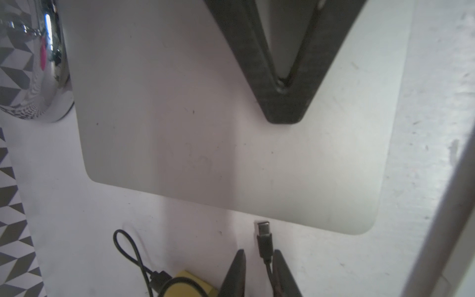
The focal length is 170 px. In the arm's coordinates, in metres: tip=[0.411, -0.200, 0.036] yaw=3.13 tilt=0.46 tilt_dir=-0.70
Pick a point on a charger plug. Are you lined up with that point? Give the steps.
Charger plug: at (264, 238)
Where the gripper would land: (255, 232)
Error right in the picture ≈ 0.007 m
Error up in the picture ≈ 0.000 m
Picture right, in the arm's axes = (cos(yaw), sin(yaw)) = (cos(3.13), sin(3.13)) = (-1.000, 0.012)
Picture up, in the arm's axes = (-sin(yaw), cos(yaw)) = (-0.012, -1.000)
Move = error right · picture right + error up · picture up = 0.007 · (-1.000, 0.012) + 0.000 · (-0.012, -1.000) = (-0.007, 0.000) m
Target = tip + move = (0.411, -0.200) + (-0.007, 0.000) = (0.404, -0.200) m
Length of the move = √((-0.007)² + 0.000²) = 0.007 m
Lined up (within 0.02 m)? 0.007 < 0.02, so yes
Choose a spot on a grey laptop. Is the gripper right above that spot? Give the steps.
Grey laptop: at (205, 128)
Where the gripper would land: (255, 232)
Error right in the picture ≈ -0.029 m
Error up in the picture ≈ 0.064 m
Picture right, in the arm's axes = (cos(yaw), sin(yaw)) = (cos(3.13), sin(3.13)) = (-1.000, 0.012)
Picture up, in the arm's axes = (-sin(yaw), cos(yaw)) = (-0.012, -1.000)
Move = error right · picture right + error up · picture up = -0.029 · (-1.000, 0.012) + 0.064 · (-0.012, -1.000) = (0.028, -0.064) m
Target = tip + move = (0.411, -0.200) + (0.028, -0.064) = (0.439, -0.264) m
Length of the move = √(0.028² + (-0.064)²) = 0.070 m
Lined up (within 0.02 m)? 0.070 ≥ 0.02, so no
